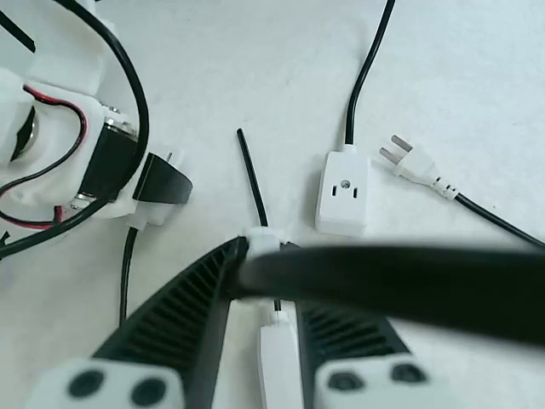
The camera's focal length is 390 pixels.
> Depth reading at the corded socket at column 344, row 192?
21.9cm.
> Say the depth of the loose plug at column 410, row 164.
22.4cm.
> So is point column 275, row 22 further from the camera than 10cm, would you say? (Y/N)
Y.
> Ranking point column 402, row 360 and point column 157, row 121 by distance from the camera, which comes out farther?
Point column 157, row 121.
